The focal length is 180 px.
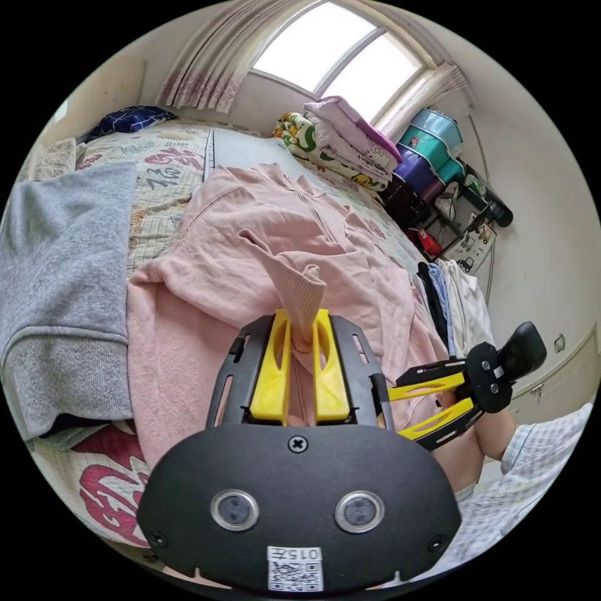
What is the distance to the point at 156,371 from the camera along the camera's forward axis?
16.8 centimetres

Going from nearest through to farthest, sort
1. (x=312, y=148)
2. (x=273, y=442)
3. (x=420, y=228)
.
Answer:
(x=273, y=442) < (x=312, y=148) < (x=420, y=228)

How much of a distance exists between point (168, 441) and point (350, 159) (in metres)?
2.084

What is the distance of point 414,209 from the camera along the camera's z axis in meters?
2.237

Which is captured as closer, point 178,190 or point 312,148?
point 178,190

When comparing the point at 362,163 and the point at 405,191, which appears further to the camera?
the point at 405,191

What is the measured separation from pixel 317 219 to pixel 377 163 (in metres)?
1.658

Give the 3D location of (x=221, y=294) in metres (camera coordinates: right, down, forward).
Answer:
(-0.126, -0.020, 0.260)

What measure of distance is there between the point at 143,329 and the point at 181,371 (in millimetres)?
80

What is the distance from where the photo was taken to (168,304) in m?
0.221

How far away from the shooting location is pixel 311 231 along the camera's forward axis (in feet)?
1.344

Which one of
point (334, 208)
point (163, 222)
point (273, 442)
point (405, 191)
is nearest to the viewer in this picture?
point (273, 442)

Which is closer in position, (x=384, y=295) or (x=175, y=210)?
(x=175, y=210)

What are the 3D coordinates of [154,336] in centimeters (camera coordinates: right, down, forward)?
(-20.0, 4.0, 18.7)

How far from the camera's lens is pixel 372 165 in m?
1.418

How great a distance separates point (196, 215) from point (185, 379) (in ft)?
1.030

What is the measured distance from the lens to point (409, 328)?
19.65 inches

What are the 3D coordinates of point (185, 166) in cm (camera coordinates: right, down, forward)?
(-45.1, -54.2, 45.9)

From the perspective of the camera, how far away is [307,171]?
1046mm

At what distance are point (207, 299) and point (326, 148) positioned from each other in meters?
1.745

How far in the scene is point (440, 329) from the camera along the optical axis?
0.719 meters

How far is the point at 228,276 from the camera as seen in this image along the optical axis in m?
0.281

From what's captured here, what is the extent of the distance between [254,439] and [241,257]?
317mm
